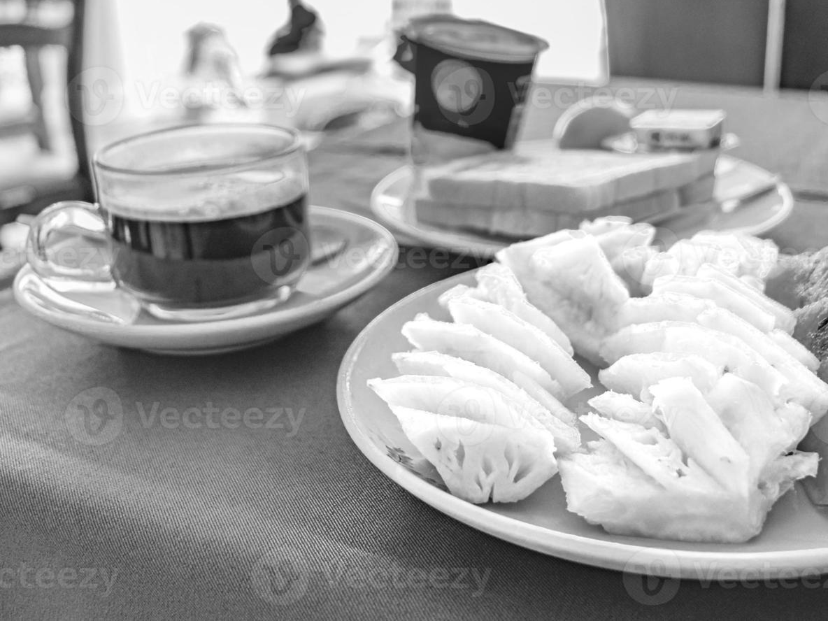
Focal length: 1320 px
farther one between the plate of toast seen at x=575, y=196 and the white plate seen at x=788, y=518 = plate of toast
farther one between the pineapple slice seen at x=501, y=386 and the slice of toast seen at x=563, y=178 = slice of toast
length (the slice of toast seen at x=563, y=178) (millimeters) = 151
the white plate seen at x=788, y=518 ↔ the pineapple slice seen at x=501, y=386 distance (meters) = 0.110
